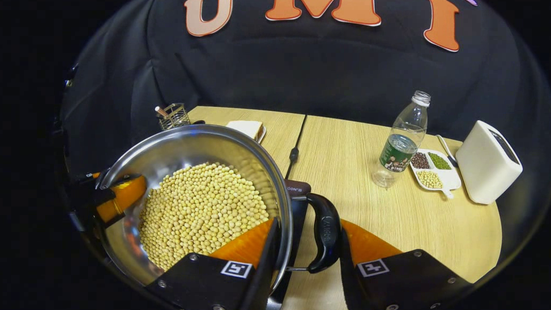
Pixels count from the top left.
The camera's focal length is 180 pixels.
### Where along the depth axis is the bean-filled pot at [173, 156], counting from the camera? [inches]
Around 9.3 inches.

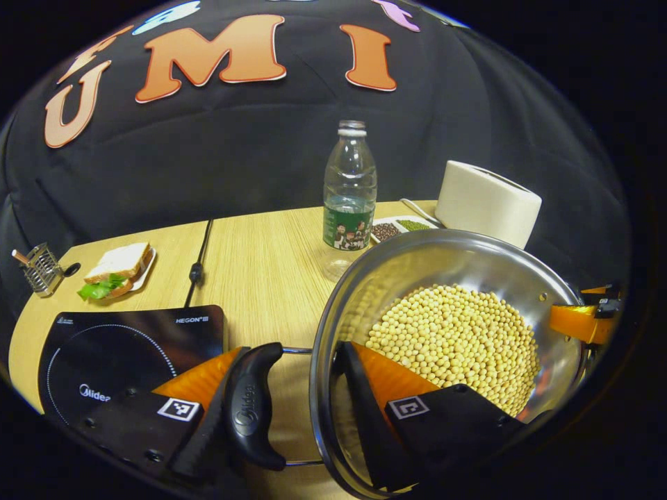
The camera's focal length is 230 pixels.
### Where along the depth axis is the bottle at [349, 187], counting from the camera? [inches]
Around 8.8 inches.

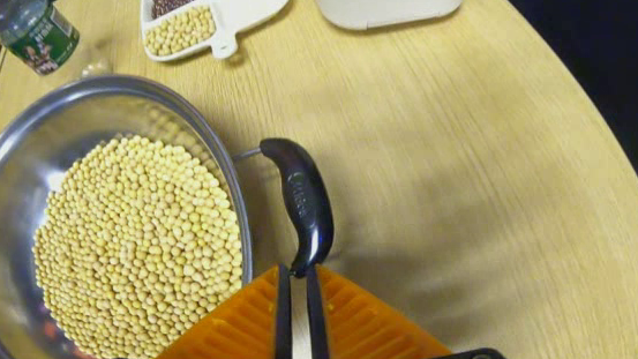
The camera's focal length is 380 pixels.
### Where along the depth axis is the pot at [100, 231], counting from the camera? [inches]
Around 9.9 inches.

